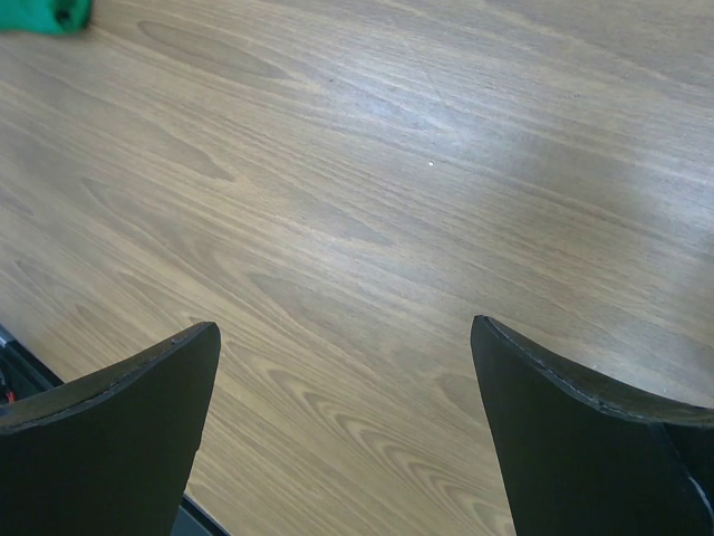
[request] The point at [325, 145] is how far from the camera? I need it in cm.
[reply] 28.3
[request] I need the actual distance from the point at [585, 497] to the point at [134, 231], not the on-screen one. I need it in cm.
[reply] 40.4
[request] Can you tell how far the point at [201, 150] is from the camera? I need it in cm.
[reply] 33.6
[request] Looking at this photo, what's the depth of the point at [150, 173]? I need it in cm.
[reply] 36.8
[request] the depth at the point at [638, 308]? I need it in cm.
[reply] 21.6
[request] How far does the point at [638, 308] sit from the point at [102, 176]? I need it in cm.
[reply] 43.0
